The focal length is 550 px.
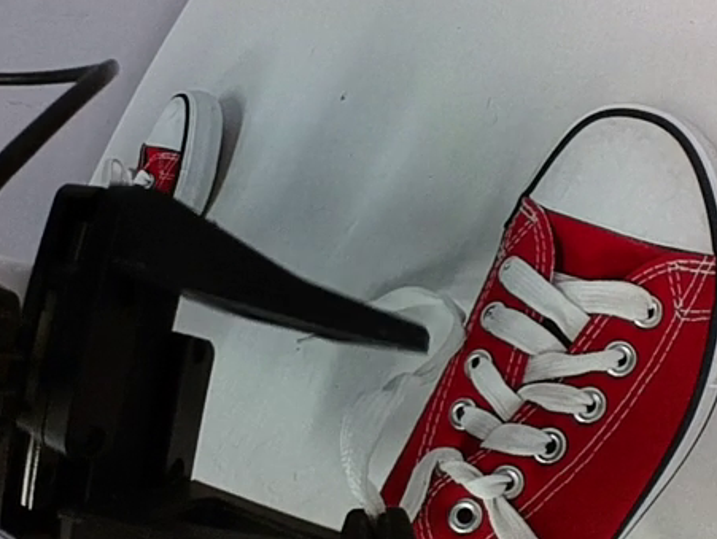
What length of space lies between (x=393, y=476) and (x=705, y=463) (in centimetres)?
10.6

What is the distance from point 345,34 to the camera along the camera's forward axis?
13.35 inches

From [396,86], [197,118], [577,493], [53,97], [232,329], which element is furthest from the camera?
[53,97]

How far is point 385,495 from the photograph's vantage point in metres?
0.168

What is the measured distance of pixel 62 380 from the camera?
0.388 feet

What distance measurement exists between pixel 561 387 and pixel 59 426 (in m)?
0.133

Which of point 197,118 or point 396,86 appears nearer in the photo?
point 396,86

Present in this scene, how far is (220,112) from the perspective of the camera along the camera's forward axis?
0.369 meters

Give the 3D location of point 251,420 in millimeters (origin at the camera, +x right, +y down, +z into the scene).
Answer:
(-58, 82, 287)

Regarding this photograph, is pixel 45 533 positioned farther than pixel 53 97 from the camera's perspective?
No

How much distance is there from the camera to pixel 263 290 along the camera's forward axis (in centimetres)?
12.6

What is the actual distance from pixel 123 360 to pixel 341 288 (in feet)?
0.499

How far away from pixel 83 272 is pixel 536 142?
0.189 metres

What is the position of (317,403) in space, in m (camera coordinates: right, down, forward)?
(-0.020, 0.065, 0.262)

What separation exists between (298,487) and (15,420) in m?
0.164

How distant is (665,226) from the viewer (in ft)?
0.477

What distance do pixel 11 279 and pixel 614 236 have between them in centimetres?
18.3

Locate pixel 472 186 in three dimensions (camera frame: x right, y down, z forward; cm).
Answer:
(5.2, -3.7, 24.3)

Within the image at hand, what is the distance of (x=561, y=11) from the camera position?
0.239 metres

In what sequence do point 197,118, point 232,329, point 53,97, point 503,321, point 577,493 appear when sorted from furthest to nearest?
point 53,97 > point 197,118 > point 232,329 > point 503,321 > point 577,493

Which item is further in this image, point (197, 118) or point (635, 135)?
point (197, 118)

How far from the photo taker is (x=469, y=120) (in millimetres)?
256

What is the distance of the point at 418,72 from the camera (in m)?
0.287
